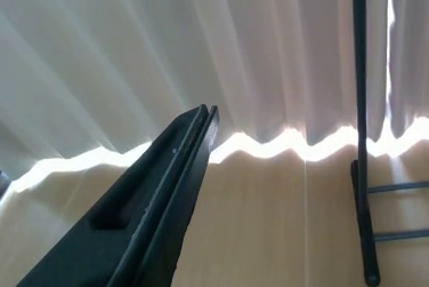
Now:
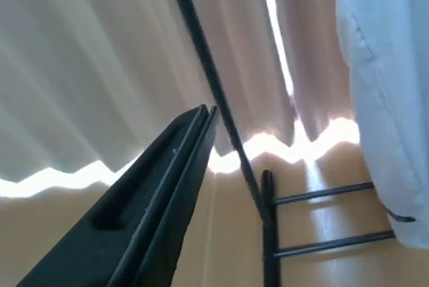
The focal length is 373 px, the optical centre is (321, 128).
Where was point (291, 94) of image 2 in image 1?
[388, 92]
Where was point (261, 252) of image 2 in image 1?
[357, 236]
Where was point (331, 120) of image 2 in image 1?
[416, 119]
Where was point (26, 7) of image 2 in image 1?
[169, 7]
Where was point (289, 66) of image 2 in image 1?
[391, 69]
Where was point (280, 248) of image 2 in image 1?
[374, 233]
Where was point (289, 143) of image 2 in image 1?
[375, 138]
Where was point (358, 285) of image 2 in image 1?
out of view
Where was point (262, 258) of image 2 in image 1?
[360, 242]
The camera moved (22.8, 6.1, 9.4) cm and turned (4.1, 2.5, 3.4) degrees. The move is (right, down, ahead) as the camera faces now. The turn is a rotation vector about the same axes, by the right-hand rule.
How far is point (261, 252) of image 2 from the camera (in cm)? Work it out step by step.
In image 1: (357, 236)
Lens distortion: small
Without the rotation = (357, 236) rotated by (-4.1, -2.5, -3.4) degrees = (349, 263)
Disparity in x = 349 − 261 = 88 px
Pixels from centre = 349 − 321 = 28 px
Depth = (focal length × move right − pixels from centre × move ahead) ÷ disparity = (373 × 22.8 − 28 × 9.4) ÷ 88 = (8504.4 − 263.2) ÷ 88 = 8241.2 ÷ 88 = 93.7 cm
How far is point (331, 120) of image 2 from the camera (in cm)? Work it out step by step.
In image 1: (416, 119)
Lens distortion: small
Without the rotation = (416, 119) rotated by (-4.1, -2.5, -3.4) degrees = (399, 141)
Disparity in x = 399 − 331 = 68 px
Pixels from centre = 399 − 321 = 78 px
Depth = (focal length × move right − pixels from centre × move ahead) ÷ disparity = (373 × 22.8 − 78 × 9.4) ÷ 68 = (8504.4 − 733.2) ÷ 68 = 7771.2 ÷ 68 = 114.3 cm
